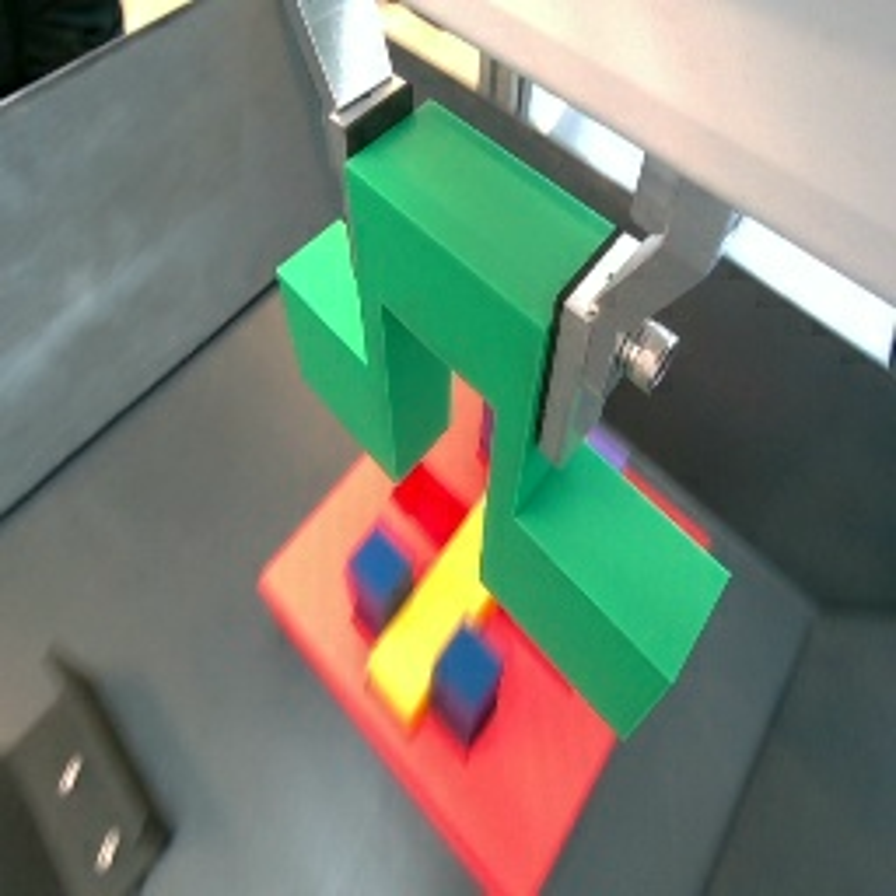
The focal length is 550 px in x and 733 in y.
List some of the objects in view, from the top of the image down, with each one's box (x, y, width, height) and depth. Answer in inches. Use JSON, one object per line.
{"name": "red board", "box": [259, 399, 357, 493], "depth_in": 12.6}
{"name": "purple block", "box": [588, 424, 42, 45], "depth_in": 14.2}
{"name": "red block", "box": [392, 462, 77, 88], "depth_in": 17.0}
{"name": "yellow block", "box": [368, 500, 126, 228], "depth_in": 12.8}
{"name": "blue block", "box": [350, 528, 63, 106], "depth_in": 12.7}
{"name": "blue block", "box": [434, 626, 66, 120], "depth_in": 11.7}
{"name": "black metal bracket", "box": [0, 651, 168, 245], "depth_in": 14.2}

